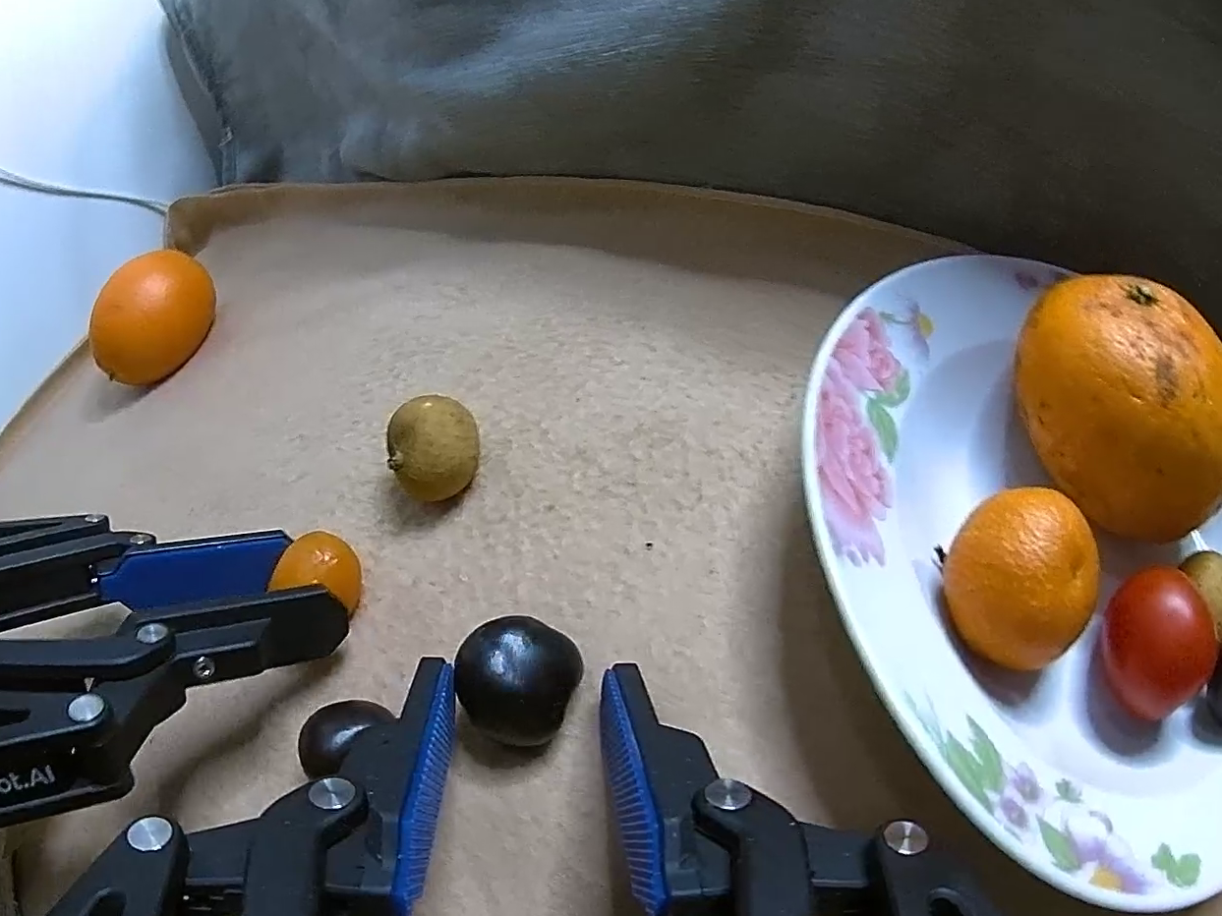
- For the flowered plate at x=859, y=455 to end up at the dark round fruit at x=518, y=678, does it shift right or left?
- Left
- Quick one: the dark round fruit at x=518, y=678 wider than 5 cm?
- Nope
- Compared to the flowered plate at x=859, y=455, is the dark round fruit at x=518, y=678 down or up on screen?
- Down
